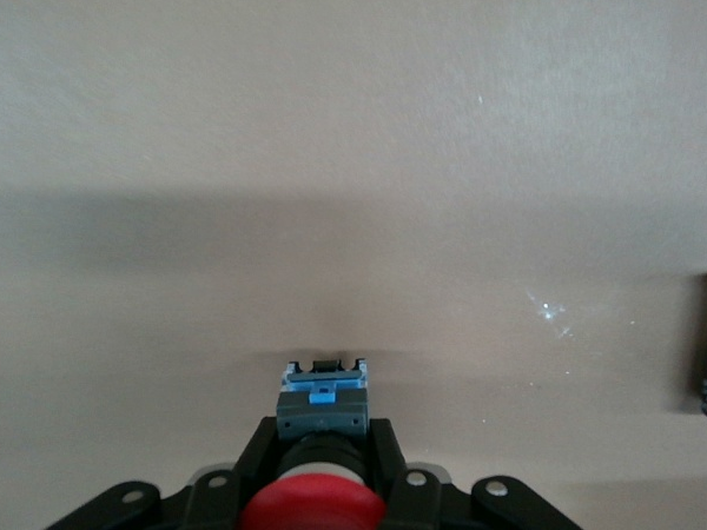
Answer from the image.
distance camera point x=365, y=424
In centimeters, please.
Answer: 13.8 centimetres
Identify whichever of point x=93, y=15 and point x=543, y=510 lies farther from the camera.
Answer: Point x=93, y=15
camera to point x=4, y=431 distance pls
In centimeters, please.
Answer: 19.3 centimetres
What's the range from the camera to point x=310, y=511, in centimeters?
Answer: 10.0 centimetres
